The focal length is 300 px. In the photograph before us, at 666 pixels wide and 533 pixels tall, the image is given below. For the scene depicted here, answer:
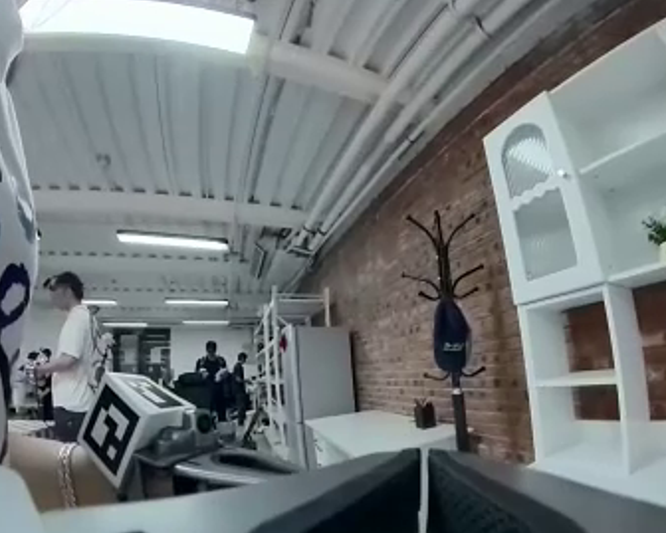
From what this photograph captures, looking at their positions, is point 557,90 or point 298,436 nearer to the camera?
point 557,90

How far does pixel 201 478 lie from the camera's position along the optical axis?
0.18 meters

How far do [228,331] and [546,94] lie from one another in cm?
587.2

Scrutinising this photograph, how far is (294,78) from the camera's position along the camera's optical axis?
1760 mm

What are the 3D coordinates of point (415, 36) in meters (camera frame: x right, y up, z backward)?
(0.410, 1.420, -1.580)

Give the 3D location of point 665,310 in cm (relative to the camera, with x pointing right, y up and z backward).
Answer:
(98.6, -10.6, -54.3)

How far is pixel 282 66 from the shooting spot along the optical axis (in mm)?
1677

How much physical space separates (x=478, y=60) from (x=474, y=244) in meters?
1.00

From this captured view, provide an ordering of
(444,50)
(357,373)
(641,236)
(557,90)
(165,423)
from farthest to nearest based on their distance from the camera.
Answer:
(357,373) > (444,50) > (557,90) > (641,236) > (165,423)

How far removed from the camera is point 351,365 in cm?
285.9

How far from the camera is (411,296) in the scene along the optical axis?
2007 millimetres

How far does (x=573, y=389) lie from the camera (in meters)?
0.77

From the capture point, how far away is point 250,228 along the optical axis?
4.24 metres

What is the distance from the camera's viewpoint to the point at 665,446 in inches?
15.97

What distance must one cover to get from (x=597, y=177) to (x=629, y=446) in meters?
0.76

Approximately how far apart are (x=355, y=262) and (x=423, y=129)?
59.37 inches

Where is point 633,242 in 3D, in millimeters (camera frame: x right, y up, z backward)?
(901, 105, -626)

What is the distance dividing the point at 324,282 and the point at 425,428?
2.70 m

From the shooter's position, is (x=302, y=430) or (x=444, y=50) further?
(x=302, y=430)

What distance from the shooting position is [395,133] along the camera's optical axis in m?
1.89

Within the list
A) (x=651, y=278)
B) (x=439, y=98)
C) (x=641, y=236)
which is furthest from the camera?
(x=439, y=98)

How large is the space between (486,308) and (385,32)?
1738mm

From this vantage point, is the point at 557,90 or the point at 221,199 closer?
the point at 557,90
